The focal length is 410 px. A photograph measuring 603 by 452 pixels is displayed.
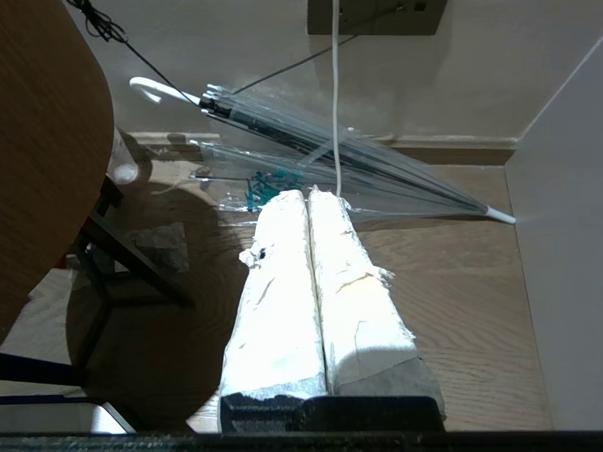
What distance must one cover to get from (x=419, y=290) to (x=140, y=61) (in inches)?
24.02

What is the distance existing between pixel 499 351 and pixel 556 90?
436 mm

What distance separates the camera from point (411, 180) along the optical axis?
2.384 feet

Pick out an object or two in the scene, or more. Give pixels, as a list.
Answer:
- clear umbrella (344,157)

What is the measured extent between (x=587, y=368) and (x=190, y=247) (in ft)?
2.157

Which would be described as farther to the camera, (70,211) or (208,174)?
(208,174)

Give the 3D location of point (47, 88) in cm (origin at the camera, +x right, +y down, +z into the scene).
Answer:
(-16.9, -9.1, 25.3)

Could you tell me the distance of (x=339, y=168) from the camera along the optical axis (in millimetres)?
687

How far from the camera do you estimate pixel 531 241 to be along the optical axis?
2.413ft

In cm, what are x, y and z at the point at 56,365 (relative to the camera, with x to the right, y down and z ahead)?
(-36.9, 21.0, 57.2)

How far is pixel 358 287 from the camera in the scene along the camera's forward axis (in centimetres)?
8.0

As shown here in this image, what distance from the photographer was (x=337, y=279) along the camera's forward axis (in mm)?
81

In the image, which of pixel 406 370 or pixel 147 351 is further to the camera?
pixel 147 351

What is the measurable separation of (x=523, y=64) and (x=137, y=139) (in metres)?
0.692

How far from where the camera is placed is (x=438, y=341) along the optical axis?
70.8 centimetres

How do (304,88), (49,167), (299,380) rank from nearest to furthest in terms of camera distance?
(299,380) < (49,167) < (304,88)

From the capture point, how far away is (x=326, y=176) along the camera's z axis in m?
0.711

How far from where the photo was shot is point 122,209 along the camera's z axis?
31.56 inches
